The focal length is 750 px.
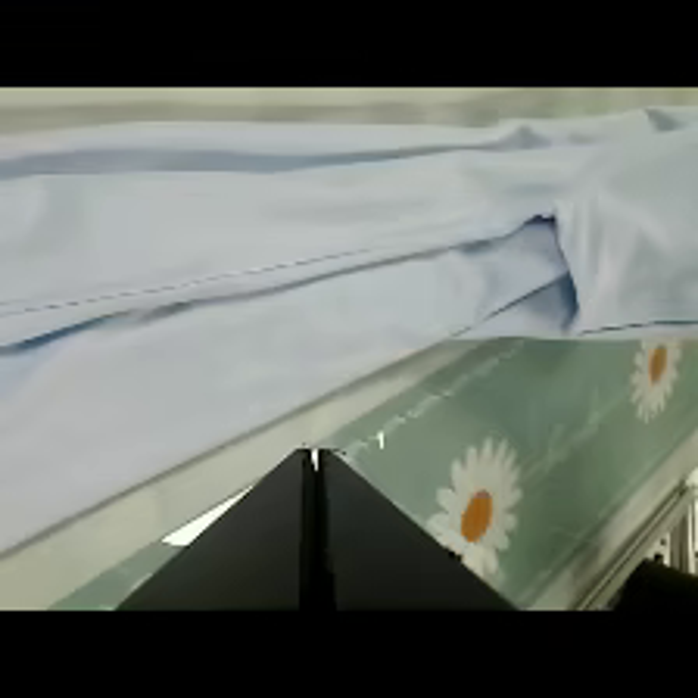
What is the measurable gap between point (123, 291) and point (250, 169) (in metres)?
0.083

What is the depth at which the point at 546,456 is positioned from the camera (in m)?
0.594

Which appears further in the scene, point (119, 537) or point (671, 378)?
point (671, 378)

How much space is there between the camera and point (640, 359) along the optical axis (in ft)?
2.264

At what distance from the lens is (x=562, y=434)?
605 millimetres

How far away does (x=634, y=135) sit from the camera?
0.594m

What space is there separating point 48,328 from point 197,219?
0.080 metres

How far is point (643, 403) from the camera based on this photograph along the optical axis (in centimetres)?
71.4

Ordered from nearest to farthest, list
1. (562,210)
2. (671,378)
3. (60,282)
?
1. (60,282)
2. (562,210)
3. (671,378)

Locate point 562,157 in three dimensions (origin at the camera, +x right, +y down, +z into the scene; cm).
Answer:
(16.8, -14.4, 52.9)

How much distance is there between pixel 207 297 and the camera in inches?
13.23

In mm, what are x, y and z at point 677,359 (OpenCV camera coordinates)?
(355, -1, 755)

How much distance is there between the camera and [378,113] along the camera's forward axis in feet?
1.283

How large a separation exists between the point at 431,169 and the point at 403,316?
0.086 meters

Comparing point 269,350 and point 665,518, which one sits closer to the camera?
point 269,350

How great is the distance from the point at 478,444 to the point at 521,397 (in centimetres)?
5.9

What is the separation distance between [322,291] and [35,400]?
0.512 feet

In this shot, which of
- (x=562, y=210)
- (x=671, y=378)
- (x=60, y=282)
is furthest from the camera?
(x=671, y=378)

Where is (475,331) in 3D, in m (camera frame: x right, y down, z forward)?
(0.098, -0.019, 0.491)

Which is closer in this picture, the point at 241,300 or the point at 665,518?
the point at 241,300

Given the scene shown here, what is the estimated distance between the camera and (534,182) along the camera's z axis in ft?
1.668

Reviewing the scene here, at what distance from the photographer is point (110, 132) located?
0.948ft

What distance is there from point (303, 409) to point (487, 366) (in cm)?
17.1
